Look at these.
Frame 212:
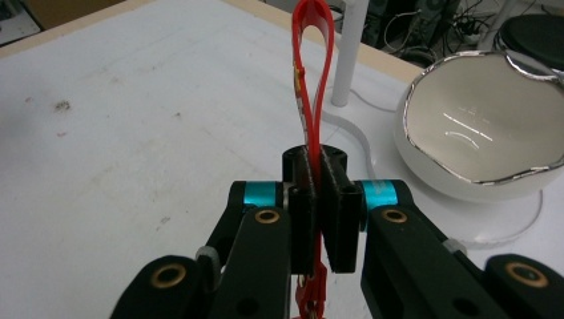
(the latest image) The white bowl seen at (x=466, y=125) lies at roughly 29.2 centimeters from the camera.
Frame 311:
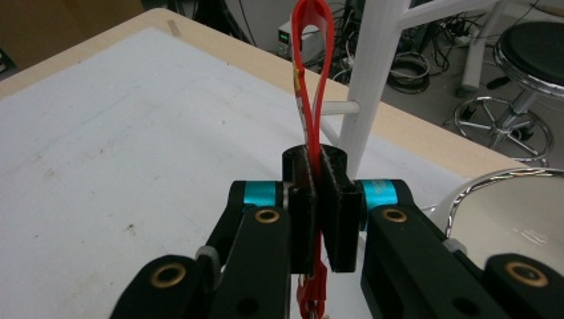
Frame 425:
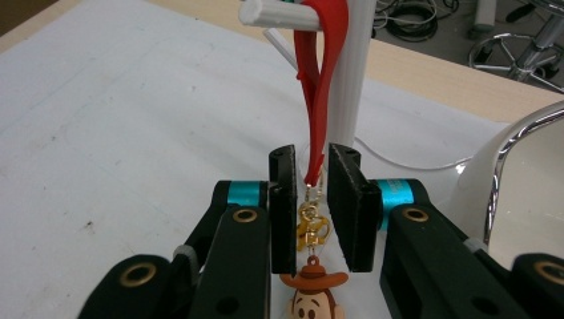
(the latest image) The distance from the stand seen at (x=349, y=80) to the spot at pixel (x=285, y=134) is 11.8 centimeters.
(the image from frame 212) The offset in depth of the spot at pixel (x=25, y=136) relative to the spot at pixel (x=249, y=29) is -14.7 centimeters.
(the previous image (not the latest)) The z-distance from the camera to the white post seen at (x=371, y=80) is 15.9 centimeters.
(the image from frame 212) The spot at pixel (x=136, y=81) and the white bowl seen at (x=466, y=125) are 41.3 centimeters apart.
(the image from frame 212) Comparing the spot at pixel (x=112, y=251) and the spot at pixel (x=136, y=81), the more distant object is the spot at pixel (x=136, y=81).
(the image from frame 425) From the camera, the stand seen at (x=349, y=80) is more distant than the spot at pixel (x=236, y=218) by 6.7 centimeters.
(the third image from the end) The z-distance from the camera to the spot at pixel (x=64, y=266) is 24.5 centimeters.
